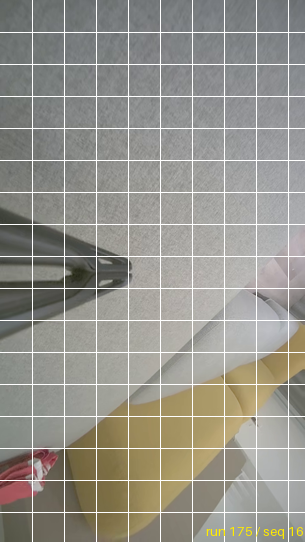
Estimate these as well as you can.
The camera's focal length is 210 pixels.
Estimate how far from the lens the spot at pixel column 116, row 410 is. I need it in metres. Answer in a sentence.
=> I'd estimate 0.816m.
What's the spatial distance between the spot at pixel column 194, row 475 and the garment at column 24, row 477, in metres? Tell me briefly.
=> Roughly 0.817m.
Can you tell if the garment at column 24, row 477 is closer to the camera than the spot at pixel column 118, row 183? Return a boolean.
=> false
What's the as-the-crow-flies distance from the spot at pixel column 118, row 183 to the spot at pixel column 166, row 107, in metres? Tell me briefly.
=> 0.055m or so.
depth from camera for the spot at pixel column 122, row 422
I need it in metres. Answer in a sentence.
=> It's 0.793m away.
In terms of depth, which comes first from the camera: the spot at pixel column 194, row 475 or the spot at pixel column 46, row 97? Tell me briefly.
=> the spot at pixel column 46, row 97
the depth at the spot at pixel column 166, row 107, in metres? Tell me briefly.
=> About 0.128m from the camera.
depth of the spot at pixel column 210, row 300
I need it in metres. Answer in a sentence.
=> It's about 0.340m away.
